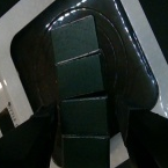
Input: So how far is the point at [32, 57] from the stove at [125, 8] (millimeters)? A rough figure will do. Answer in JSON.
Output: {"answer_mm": 109}
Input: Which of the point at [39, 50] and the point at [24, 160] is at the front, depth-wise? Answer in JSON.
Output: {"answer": "point at [24, 160]"}
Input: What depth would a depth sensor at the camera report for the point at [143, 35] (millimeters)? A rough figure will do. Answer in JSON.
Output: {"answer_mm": 187}
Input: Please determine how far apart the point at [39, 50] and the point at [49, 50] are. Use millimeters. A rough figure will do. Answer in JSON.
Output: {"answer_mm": 11}
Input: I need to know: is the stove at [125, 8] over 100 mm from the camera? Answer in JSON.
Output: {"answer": true}
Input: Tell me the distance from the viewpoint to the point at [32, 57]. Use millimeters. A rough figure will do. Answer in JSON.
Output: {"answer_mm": 207}
